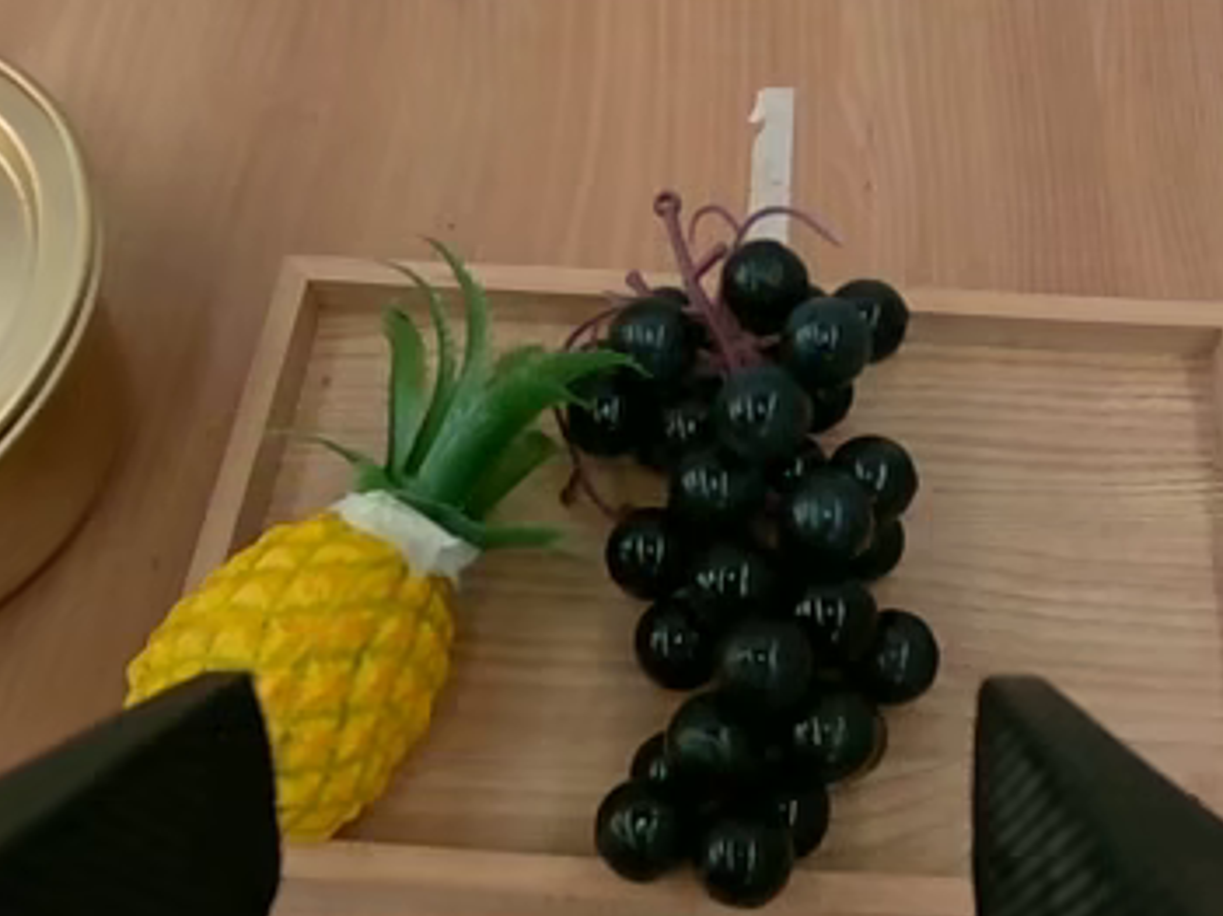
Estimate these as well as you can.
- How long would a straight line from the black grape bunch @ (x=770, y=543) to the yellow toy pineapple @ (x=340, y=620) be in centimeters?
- 9.1cm.
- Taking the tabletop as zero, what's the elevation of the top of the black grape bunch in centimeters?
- 6.9cm.
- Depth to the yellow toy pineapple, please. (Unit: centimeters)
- 27.1cm.
